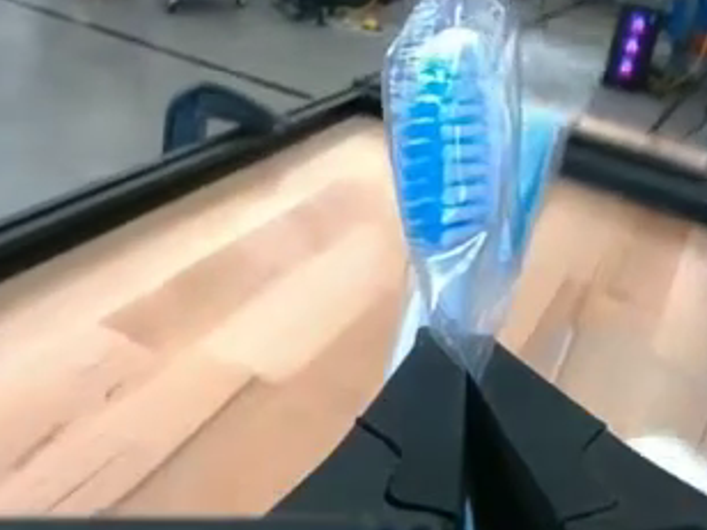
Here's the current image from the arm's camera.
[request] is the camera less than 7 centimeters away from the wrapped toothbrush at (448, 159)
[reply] No
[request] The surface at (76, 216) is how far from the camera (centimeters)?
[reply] 38.0 centimeters.
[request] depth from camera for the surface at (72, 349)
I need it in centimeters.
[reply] Roughly 31.3 centimeters from the viewpoint.
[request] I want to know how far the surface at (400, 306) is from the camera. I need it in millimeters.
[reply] About 375 millimeters from the camera.
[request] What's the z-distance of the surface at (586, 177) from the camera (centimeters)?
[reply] Around 55.2 centimeters.
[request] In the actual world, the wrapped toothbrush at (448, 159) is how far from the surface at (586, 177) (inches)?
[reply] 18.6 inches or so.
